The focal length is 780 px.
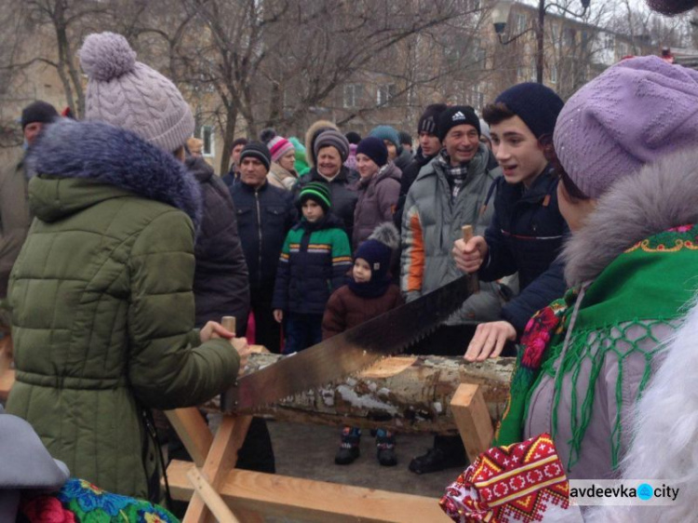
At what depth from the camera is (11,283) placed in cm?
270

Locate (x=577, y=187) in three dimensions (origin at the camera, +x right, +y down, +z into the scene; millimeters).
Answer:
(542, -176, 1854)

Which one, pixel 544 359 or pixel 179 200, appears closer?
pixel 544 359

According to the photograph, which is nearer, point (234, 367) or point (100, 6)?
point (234, 367)

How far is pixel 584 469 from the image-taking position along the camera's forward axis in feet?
4.73

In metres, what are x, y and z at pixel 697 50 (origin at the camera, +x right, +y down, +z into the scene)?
(6.63, -4.01, 14.86)

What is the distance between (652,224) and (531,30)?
656 inches

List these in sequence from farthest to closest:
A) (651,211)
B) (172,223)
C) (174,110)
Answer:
1. (174,110)
2. (172,223)
3. (651,211)

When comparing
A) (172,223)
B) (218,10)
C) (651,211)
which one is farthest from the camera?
(218,10)

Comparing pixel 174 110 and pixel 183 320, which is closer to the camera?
pixel 183 320

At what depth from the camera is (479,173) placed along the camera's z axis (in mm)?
4727

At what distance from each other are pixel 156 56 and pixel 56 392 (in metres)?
14.3

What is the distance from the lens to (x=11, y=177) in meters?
5.26

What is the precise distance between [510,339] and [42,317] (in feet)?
5.07

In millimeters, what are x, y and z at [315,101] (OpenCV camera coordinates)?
(-638, -3084, 15094)

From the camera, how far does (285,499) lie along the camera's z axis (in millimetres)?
3328

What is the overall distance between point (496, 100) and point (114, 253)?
6.34ft

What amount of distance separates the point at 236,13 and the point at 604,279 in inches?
545

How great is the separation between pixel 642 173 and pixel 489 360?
5.08 ft

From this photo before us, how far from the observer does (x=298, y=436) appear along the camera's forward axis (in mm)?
6156

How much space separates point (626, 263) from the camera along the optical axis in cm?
145

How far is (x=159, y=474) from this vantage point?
9.02 feet

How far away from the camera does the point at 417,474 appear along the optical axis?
5.37 metres
